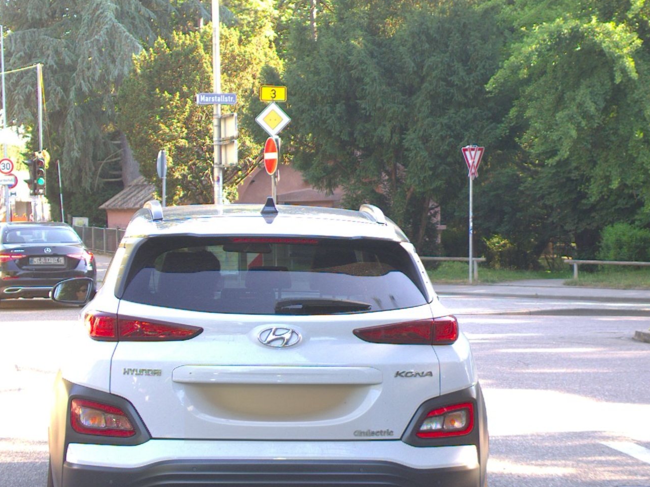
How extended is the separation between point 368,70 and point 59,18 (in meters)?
30.6

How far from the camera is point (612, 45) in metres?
37.4

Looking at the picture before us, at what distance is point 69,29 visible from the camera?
67.0 metres

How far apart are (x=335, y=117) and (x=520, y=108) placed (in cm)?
448

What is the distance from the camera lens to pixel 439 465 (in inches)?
253

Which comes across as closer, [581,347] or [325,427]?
[325,427]

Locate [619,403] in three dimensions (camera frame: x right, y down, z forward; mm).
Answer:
(2487, 1347, 14562)

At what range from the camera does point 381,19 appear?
1646 inches

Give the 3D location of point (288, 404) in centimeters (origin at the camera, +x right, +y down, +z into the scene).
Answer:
(-14, 59, 632)

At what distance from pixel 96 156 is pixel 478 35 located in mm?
29740

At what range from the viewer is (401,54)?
4141 cm

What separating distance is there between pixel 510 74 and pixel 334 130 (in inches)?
186

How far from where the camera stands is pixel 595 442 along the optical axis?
11.9m

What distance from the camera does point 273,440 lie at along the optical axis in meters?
6.27

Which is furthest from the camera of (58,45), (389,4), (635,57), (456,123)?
(58,45)

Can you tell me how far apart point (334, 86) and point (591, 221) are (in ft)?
79.4

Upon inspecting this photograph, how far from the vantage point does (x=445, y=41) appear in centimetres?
4033

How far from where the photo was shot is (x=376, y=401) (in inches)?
251

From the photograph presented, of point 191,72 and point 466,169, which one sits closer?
point 466,169

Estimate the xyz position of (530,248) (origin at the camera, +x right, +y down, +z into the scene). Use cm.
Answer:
(878, 19, 7373)

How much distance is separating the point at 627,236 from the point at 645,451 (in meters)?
44.7

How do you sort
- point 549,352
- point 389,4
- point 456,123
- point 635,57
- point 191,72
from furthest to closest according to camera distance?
point 191,72, point 389,4, point 456,123, point 635,57, point 549,352

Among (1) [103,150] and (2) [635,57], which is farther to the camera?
(1) [103,150]
